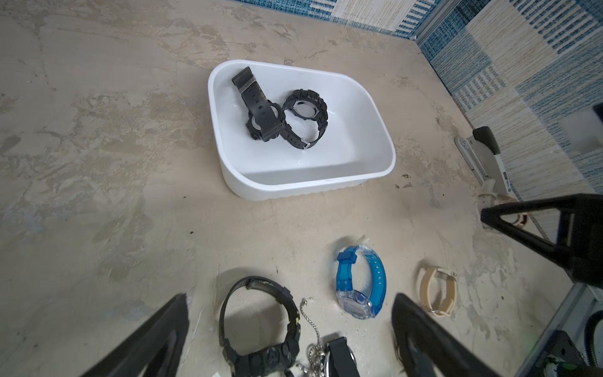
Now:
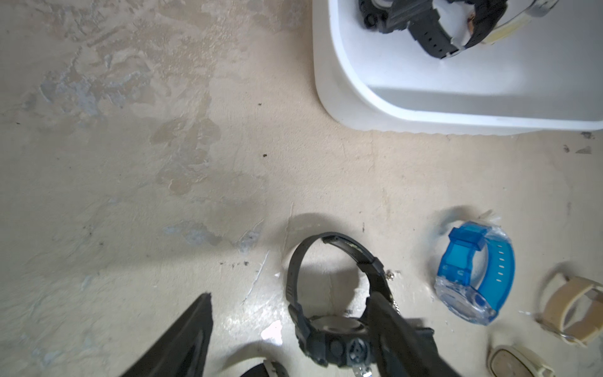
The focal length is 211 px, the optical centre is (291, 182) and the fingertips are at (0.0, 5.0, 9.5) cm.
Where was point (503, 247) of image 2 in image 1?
[374, 257]
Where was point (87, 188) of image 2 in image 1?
[25, 295]
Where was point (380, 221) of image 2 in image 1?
[289, 261]
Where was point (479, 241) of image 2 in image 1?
[352, 256]
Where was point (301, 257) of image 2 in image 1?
[227, 304]
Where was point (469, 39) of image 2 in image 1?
[317, 137]
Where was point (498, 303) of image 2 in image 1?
[380, 298]
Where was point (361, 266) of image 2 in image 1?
[278, 299]
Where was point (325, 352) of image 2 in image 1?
[249, 369]
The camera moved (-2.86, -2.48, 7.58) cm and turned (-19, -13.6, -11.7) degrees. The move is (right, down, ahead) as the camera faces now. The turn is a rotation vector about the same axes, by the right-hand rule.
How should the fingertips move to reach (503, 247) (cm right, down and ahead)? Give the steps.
Same point in image 1: (374, 257)
Lens distortion: small
With the camera's turn undone = (374, 257) rotated by (19, 13.6, 11.7) degrees = (418, 209)
Parallax in x = 418 - 503 = -85 px
Pixels from centre = 418 - 291 = 127 px
Depth = (focal length * move right - pixels from centre * move ahead) / parallax = (211 * (-2.86) - 127 * 7.58) / (-85) = (-603.46 - 962.66) / (-85) = -1566.12 / (-85) = 18.4 cm
Right of the camera: about 18.6 cm
Down from the camera: about 5.3 cm
Offset = (right, down, depth) - fingertips = (18.6, 5.3, 18.4) - (0.0, 5.0, 9.5) = (18.6, 0.3, 8.9) cm
Between the fingers? no
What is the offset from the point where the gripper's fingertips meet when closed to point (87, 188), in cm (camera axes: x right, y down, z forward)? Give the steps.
Same point in image 1: (25, 295)
Lens distortion: small
With the camera's turn undone = (25, 295) rotated by (19, 13.6, 11.7) degrees = (131, 167)
Parallax in x = 131 - 87 = 44 px
Pixels from centre = 131 - 291 = -160 px
Depth = (focal length * move right - pixels from centre * move ahead) / parallax = (211 * (-2.86) - (-160) * 7.58) / 44 = (-603.46 - (-1212.8)) / 44 = 609.34 / 44 = 13.8 cm
Right of the camera = (x - centre x) * depth / focal length = (87 - 291) * 13.8 / 211 = -13.3 cm
Down from the camera = (y - centre y) * depth / focal length = (188 - 182) * 13.8 / 211 = 0.4 cm
Offset = (right, down, depth) - fingertips = (-13.3, 0.4, 13.8) - (0.0, 5.0, 9.5) = (-13.3, -4.6, 4.3) cm
Between the fingers? no
